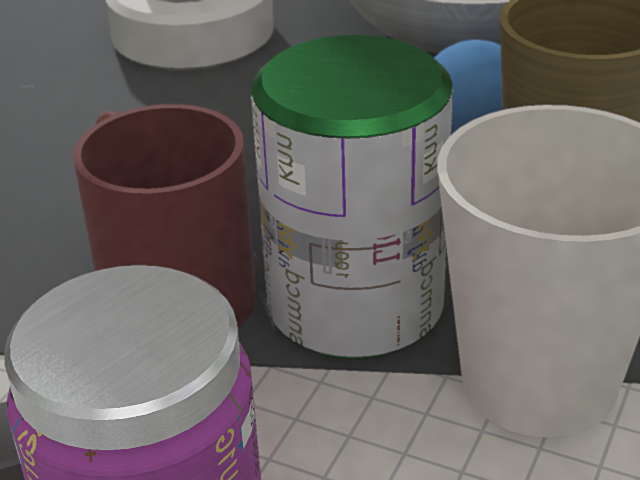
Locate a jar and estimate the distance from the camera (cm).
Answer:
[131,381], 29.6 cm

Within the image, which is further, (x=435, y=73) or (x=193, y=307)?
(x=435, y=73)

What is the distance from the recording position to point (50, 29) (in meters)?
0.707

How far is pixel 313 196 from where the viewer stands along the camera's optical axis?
0.403 meters

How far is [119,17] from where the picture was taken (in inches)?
25.60

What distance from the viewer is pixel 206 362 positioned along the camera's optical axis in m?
0.301

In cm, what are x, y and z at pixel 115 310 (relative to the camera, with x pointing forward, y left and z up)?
(32.0, 5.8, -2.0)

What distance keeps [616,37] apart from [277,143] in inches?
6.33

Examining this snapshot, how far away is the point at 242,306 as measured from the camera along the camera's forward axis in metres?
0.466

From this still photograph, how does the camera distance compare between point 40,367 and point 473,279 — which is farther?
point 473,279

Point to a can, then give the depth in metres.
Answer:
(352,192), 0.399 metres

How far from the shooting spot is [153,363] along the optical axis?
11.88 inches

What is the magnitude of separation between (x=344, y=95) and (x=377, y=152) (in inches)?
1.02

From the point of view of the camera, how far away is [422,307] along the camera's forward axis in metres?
0.444

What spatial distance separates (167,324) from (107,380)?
2.6 cm

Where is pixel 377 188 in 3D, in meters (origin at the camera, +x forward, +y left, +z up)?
(0.399, -0.020, 0.018)

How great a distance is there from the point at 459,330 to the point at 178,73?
1.001 feet

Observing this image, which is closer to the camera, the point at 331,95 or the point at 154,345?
the point at 154,345

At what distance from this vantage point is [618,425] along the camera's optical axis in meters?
0.419
